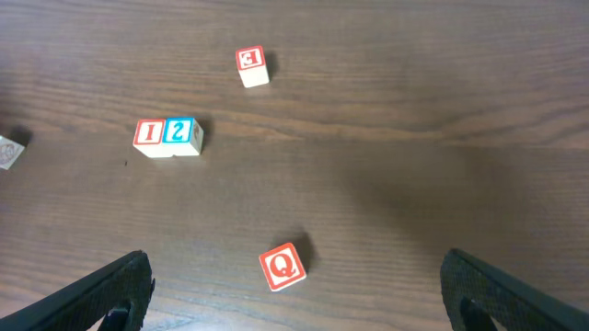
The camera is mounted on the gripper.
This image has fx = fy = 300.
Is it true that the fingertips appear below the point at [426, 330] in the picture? no
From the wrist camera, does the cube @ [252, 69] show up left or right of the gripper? left
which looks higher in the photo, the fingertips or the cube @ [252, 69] the cube @ [252, 69]
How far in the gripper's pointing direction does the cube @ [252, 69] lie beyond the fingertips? approx. 0.266 m
